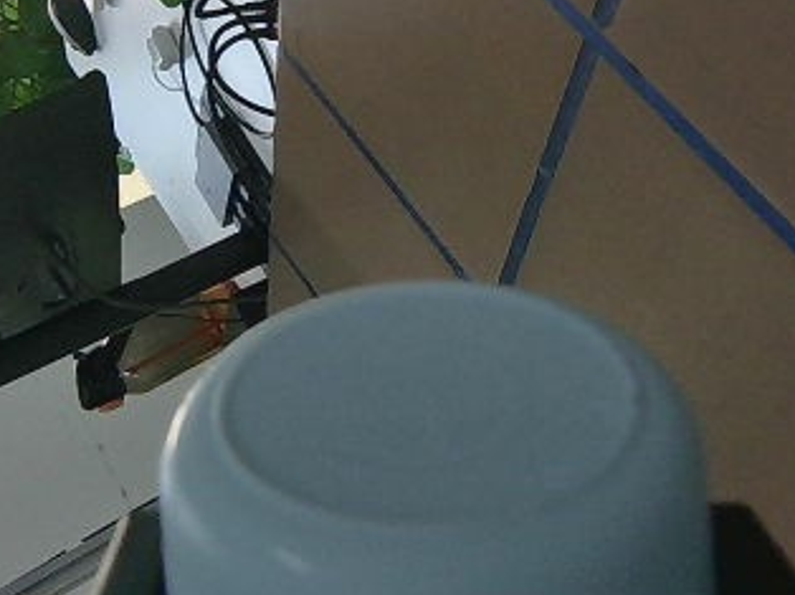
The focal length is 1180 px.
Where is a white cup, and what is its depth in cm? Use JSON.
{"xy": [434, 492], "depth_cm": 10.9}
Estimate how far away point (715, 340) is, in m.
0.50
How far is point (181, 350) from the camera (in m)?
1.43
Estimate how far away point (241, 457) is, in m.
0.12
